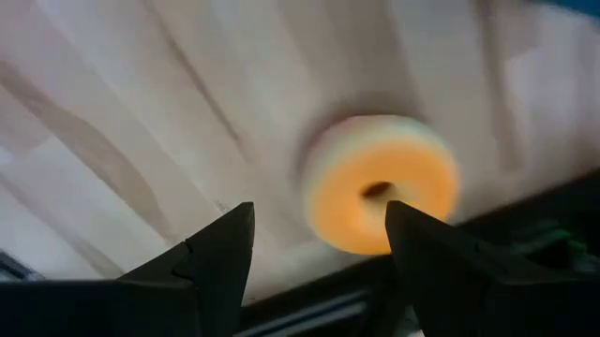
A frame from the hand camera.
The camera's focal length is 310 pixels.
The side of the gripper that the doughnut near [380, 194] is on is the right.
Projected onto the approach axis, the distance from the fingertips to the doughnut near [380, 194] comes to 46 millimetres.
